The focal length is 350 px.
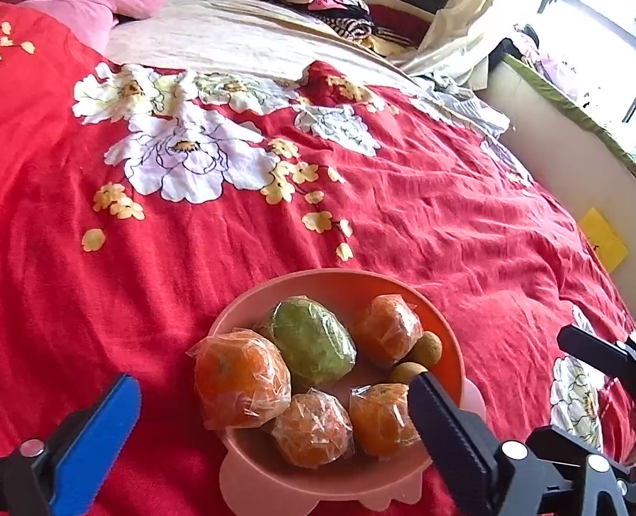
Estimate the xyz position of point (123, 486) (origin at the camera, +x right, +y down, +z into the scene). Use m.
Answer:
(-0.084, 0.102, 0.111)

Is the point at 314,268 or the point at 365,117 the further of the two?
the point at 365,117

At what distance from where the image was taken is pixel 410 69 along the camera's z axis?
4.747 ft

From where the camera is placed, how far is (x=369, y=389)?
0.561 ft

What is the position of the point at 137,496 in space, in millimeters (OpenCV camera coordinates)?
(-77, 106, 111)

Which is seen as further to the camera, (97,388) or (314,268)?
(314,268)

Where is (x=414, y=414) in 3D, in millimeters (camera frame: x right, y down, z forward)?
(34, 51, 105)

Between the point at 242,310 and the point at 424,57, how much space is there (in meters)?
1.67

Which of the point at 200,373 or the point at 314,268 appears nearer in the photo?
the point at 200,373

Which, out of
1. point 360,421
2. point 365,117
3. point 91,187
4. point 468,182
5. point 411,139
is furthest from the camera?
point 411,139

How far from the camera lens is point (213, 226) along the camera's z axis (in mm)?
227

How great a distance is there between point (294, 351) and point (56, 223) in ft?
0.58

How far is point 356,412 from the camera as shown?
16.3 cm

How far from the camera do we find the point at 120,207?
0.20 metres

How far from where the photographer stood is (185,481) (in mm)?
124

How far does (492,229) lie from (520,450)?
12.32 inches

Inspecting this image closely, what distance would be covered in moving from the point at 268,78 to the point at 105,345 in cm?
49.1

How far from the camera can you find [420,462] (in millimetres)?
155

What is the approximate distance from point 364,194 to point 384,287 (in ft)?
0.34

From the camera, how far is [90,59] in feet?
0.99

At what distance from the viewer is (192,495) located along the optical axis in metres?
0.12

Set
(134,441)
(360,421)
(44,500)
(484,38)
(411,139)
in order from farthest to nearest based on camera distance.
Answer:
1. (484,38)
2. (411,139)
3. (360,421)
4. (134,441)
5. (44,500)
